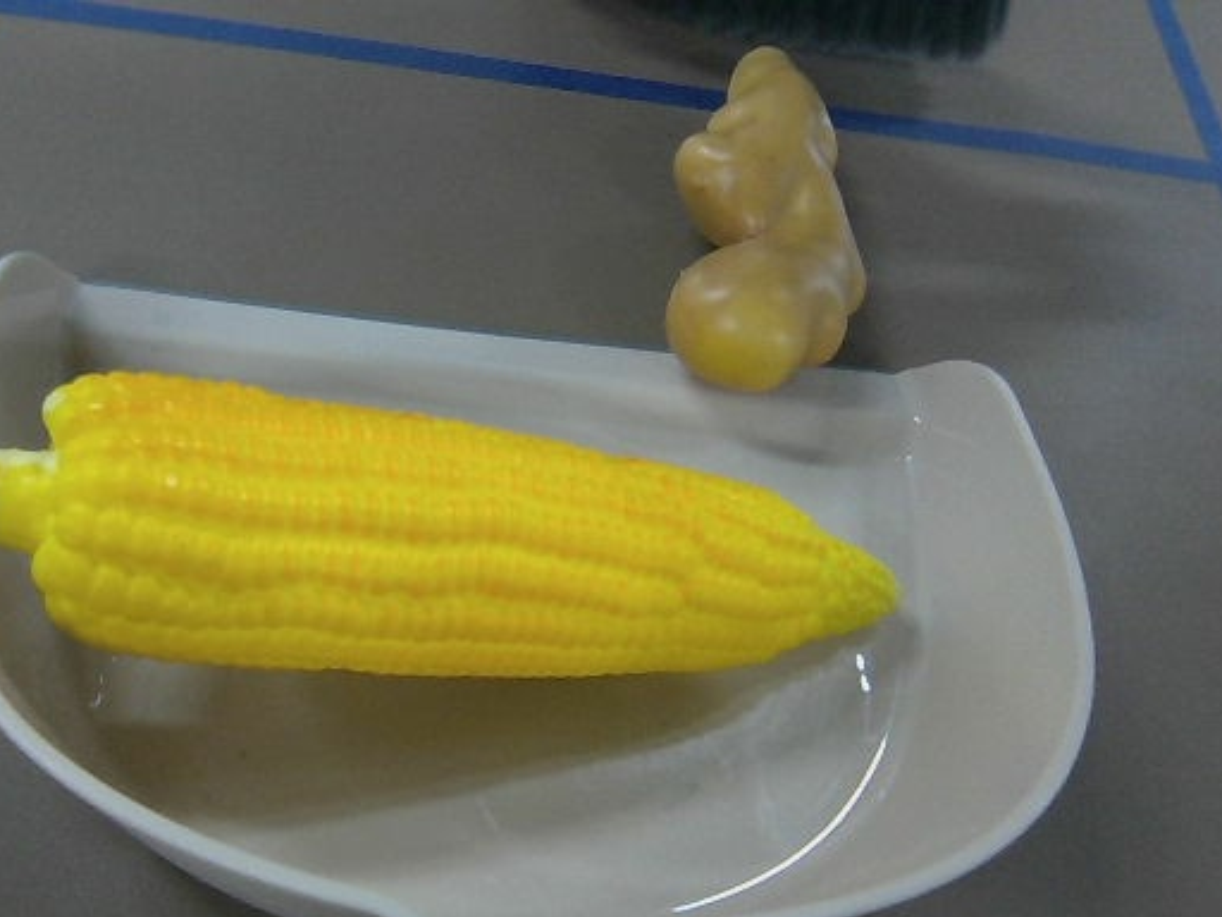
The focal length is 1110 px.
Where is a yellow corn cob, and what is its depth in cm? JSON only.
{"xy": [227, 524], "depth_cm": 18.4}
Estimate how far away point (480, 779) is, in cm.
23.0
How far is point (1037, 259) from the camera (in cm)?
33.0
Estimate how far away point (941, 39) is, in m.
0.36
